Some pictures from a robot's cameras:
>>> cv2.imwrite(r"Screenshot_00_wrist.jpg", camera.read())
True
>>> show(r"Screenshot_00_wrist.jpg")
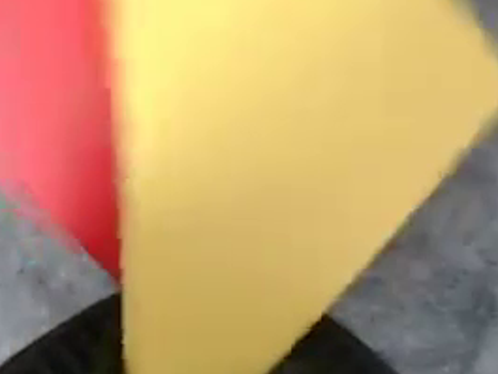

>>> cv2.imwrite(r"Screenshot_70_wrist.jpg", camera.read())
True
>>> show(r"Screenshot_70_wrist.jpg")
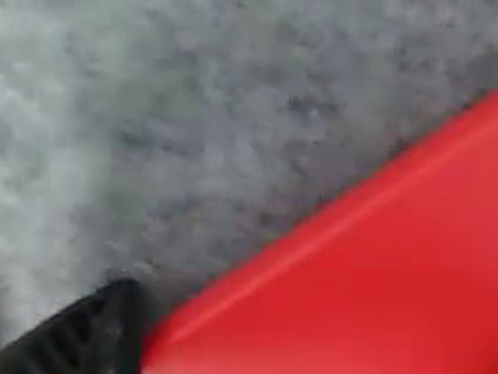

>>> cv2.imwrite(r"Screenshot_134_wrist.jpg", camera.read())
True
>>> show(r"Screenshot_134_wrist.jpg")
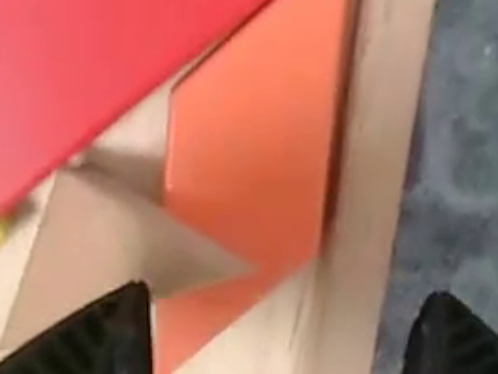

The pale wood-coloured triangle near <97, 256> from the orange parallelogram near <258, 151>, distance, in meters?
About 0.033 meters
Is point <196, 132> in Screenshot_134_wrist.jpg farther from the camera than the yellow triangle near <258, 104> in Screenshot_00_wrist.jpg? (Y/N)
Y
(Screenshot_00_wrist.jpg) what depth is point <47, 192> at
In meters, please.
About 0.109 meters
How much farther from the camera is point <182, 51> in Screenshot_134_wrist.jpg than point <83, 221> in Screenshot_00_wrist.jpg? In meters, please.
0.024 meters
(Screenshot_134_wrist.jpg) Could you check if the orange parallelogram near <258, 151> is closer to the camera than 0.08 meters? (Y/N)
N
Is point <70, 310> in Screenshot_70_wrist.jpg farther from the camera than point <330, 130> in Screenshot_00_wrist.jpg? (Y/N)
Y
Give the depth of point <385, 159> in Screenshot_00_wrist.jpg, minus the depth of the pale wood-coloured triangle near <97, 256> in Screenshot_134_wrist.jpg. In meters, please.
-0.051 meters
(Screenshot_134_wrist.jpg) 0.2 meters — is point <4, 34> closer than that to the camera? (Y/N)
Y
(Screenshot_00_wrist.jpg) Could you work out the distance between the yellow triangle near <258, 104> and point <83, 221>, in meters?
About 0.036 meters
